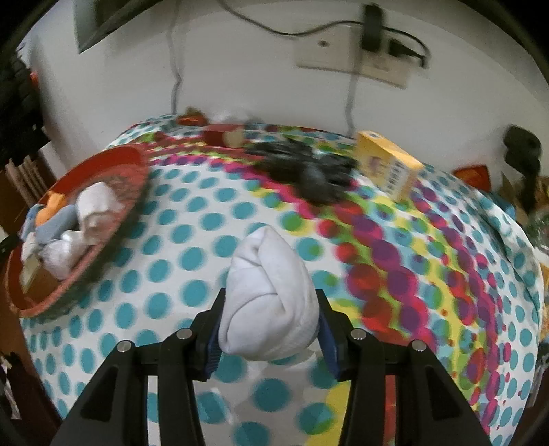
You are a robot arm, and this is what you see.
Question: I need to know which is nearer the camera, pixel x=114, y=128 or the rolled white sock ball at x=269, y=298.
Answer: the rolled white sock ball at x=269, y=298

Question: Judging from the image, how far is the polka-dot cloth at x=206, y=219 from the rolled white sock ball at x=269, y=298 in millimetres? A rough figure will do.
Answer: 152 mm

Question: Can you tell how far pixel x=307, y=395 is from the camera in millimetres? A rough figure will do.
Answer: 107 mm

